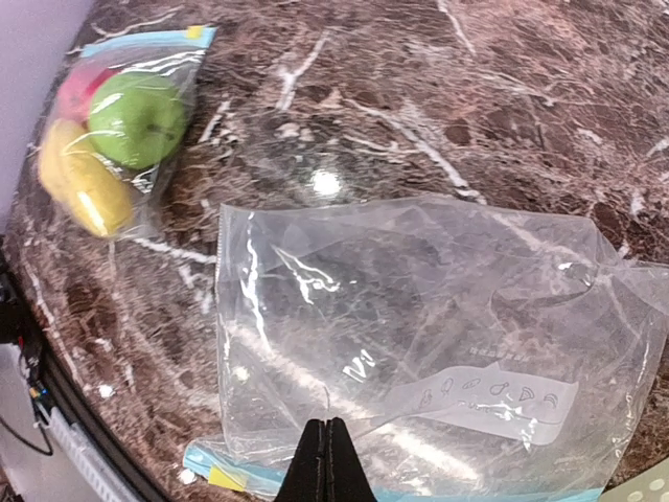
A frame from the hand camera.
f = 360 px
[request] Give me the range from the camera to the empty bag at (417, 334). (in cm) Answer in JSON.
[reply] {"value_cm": 17.9}
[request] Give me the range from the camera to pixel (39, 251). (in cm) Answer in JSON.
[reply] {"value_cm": 37.5}
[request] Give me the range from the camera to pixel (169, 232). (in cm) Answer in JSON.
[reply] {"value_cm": 26.9}
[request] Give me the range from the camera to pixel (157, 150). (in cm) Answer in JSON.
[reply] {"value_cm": 24.1}
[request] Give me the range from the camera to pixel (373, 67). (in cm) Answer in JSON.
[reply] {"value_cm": 21.2}
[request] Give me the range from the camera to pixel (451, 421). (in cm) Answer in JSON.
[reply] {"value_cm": 16.6}
